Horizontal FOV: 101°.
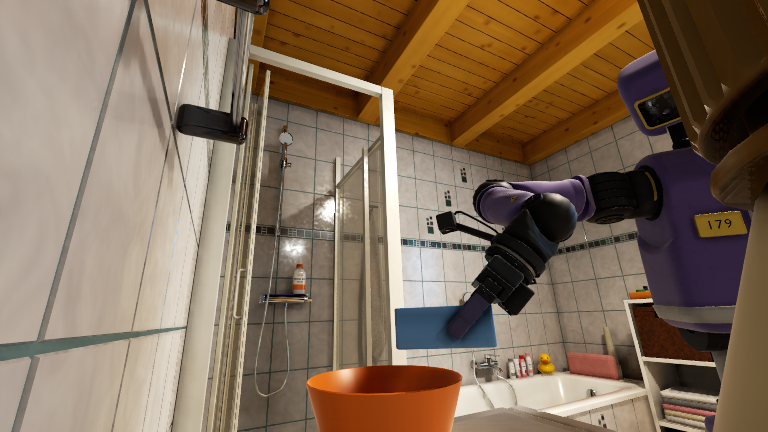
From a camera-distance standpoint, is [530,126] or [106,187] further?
[530,126]

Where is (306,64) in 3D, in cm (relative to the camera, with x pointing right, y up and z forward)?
(-34.3, 67.0, 140.3)

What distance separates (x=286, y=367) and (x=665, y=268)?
5.662 ft

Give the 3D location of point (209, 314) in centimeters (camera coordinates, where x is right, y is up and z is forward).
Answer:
(-53.4, -30.2, 97.1)

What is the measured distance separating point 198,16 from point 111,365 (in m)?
0.499

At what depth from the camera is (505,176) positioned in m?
3.062

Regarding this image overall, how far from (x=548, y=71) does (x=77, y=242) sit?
93.72 inches

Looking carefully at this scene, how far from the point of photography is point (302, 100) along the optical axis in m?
2.234

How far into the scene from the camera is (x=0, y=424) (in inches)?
5.20

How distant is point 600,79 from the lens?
238.1 cm

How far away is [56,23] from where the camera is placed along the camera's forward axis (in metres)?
0.137

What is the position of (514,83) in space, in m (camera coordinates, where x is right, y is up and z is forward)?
(0.914, 0.928, 2.222)

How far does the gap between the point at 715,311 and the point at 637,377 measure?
2.375 meters

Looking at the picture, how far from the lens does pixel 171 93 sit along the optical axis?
0.374 metres

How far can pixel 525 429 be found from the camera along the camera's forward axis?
1.531ft

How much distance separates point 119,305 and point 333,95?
2.315m

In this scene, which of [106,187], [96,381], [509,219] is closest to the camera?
[106,187]

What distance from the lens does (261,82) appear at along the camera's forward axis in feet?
6.984

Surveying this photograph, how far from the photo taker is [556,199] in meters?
0.381

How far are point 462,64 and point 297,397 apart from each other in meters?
2.317

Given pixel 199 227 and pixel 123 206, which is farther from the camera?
pixel 199 227

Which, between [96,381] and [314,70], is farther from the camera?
[314,70]

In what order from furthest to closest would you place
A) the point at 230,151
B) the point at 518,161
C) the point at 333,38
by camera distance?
1. the point at 518,161
2. the point at 333,38
3. the point at 230,151
